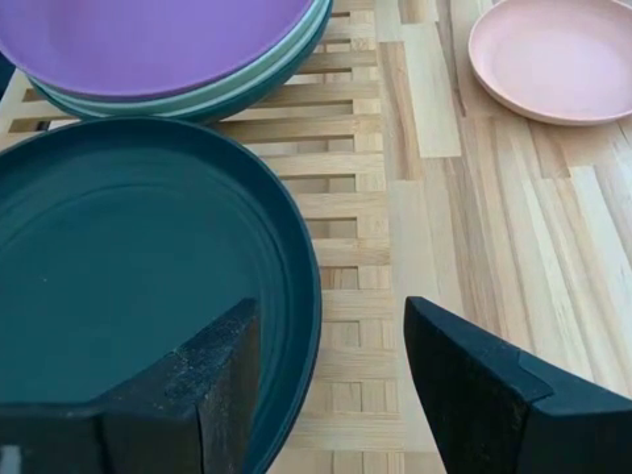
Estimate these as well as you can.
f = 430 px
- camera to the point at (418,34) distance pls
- Looks like 21 inches.
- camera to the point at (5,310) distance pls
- Looks like 7 inches.
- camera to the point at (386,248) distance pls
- Looks like 8 inches.
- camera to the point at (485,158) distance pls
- Looks like 17 inches.
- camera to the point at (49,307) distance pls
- Looks like 8 inches.
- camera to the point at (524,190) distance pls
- Looks like 16 inches.
